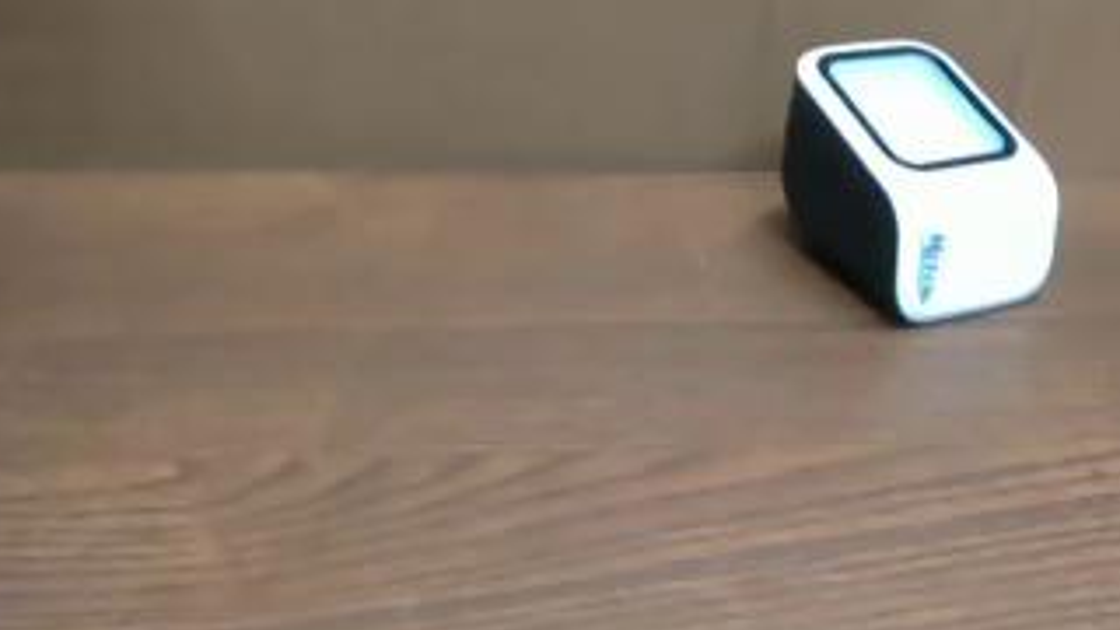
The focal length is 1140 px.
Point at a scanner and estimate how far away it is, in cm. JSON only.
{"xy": [922, 183], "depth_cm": 47.8}
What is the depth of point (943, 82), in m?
0.53
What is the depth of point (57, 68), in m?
0.58
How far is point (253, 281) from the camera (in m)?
0.50
